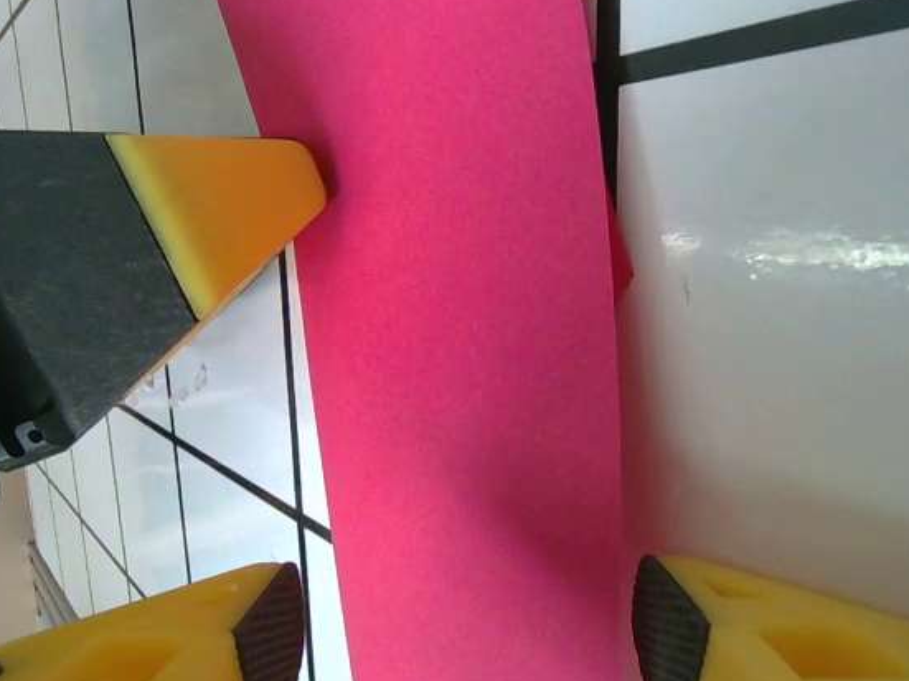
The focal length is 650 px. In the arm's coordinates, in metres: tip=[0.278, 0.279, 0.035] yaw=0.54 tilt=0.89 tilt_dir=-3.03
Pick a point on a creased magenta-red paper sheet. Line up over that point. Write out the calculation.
Creased magenta-red paper sheet: at (428, 73)
Where the gripper would land: (570, 547)
Gap right in the image ≈ -0.027 m
Gap up in the image ≈ 0.081 m
Image right, in the arm's axes = (cos(yaw), sin(yaw)) = (cos(0.54), sin(0.54)) = (0.858, 0.514)
Image up, in the arm's axes = (-sin(yaw), cos(yaw)) = (-0.514, 0.858)
Move = gap right × image right + gap up × image up = -0.027 × (0.858, 0.514) + 0.081 × (-0.514, 0.858) = (-0.065, 0.056) m
Target = tip + move = (0.278, 0.279) + (-0.065, 0.056) = (0.213, 0.335) m
Distance to move = √((-0.065)² + 0.056²) = 0.086 m
Lined up before moving (within 0.02 m)? 0.086 ≥ 0.02, so no
